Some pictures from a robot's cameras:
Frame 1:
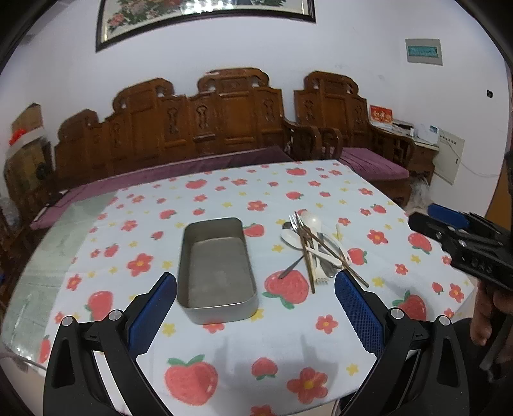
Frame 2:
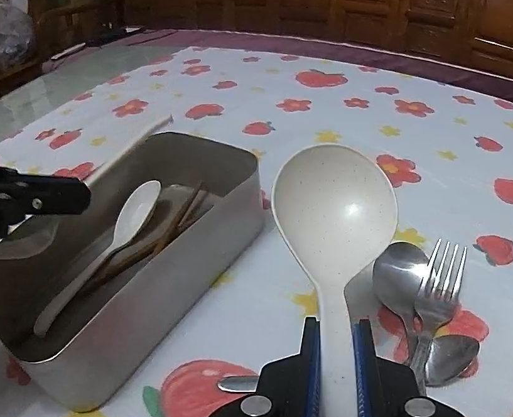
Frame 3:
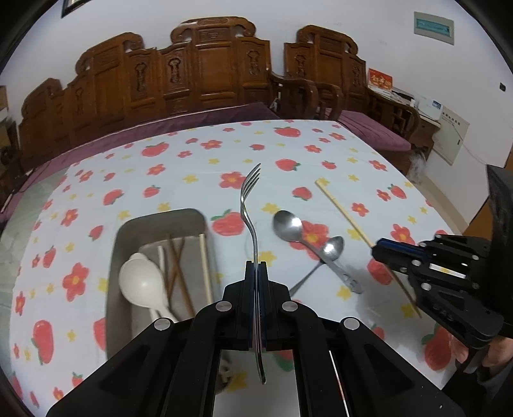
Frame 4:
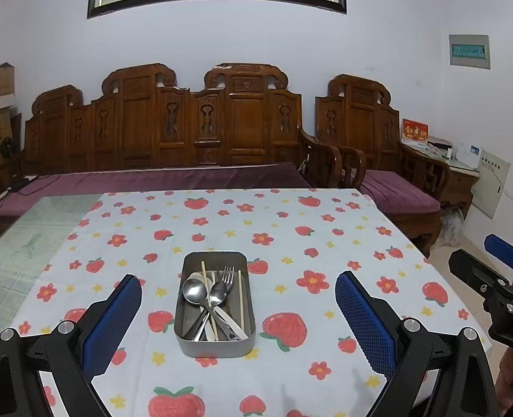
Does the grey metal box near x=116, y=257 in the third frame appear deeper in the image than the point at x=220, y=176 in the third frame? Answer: No
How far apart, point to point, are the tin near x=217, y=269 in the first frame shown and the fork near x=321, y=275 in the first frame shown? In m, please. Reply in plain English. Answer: It's about 0.20 metres.
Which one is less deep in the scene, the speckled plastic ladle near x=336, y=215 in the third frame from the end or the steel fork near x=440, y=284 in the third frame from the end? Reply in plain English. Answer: Going with the speckled plastic ladle.
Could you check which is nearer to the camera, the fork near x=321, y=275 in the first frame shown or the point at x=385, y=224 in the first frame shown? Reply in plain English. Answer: The fork near x=321, y=275 in the first frame shown is closer to the camera.
